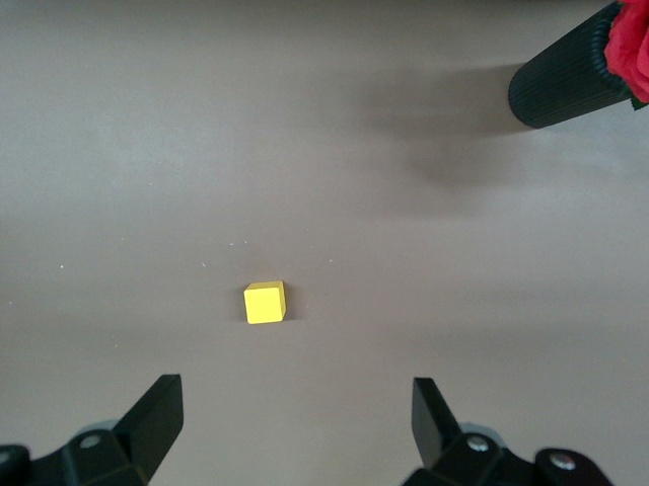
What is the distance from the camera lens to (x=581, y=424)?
0.624 metres

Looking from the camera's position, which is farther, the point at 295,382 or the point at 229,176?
the point at 295,382

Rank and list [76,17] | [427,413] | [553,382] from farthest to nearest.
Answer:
[553,382] → [76,17] → [427,413]

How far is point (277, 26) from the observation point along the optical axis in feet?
1.826

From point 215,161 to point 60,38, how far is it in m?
0.280

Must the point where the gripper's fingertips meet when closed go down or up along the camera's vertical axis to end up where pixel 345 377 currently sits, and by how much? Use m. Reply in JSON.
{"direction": "down", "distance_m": 0.150}

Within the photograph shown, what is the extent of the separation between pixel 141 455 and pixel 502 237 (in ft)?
1.891

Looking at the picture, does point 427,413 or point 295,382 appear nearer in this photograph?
point 427,413

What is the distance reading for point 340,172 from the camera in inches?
22.86

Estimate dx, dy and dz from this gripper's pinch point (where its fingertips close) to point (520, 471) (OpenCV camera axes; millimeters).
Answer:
(61, -1, -63)

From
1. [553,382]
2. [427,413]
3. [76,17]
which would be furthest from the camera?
[553,382]

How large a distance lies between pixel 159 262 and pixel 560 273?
613 mm

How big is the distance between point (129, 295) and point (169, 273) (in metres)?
0.073

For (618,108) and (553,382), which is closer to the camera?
(618,108)

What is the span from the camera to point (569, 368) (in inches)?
24.16

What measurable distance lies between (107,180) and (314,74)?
34.5cm

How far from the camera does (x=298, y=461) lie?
0.637 m

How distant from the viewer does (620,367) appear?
613mm

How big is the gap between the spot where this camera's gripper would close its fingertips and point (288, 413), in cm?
51.1

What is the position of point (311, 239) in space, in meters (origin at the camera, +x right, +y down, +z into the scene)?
(-0.023, -0.008, 0.593)

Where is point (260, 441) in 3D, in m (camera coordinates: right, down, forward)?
(-0.108, 0.321, 0.633)

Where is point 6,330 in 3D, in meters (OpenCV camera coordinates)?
(-0.504, 0.136, 0.611)

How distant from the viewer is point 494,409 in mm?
623

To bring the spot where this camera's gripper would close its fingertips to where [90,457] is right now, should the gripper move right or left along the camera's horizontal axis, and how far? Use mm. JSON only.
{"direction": "left", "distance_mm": 50}

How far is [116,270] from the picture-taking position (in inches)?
23.61

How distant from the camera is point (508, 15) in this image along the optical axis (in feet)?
1.813

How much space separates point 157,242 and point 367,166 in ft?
1.104
